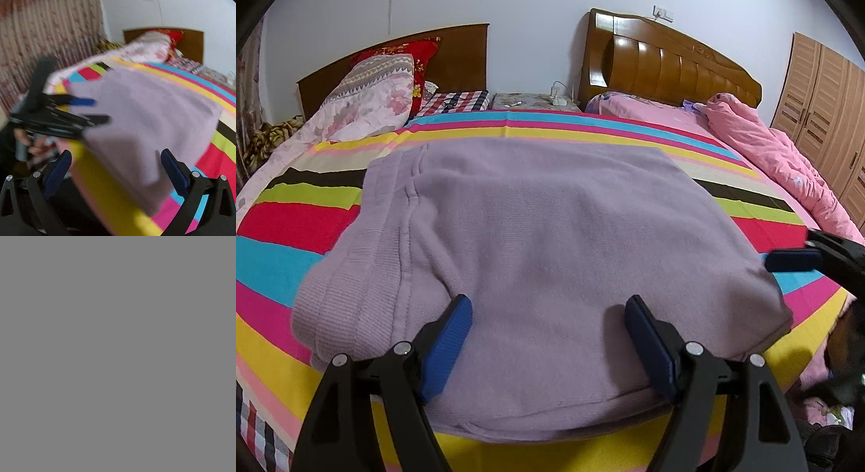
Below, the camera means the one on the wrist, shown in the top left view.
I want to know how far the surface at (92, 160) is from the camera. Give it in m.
0.179 meters
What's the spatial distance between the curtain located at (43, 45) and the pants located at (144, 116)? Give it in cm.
216.0 centimeters
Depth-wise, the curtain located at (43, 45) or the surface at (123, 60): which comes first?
The surface at (123, 60)
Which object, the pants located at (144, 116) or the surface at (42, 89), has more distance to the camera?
The pants located at (144, 116)
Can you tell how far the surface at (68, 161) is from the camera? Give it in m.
0.097 meters
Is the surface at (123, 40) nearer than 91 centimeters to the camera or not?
No
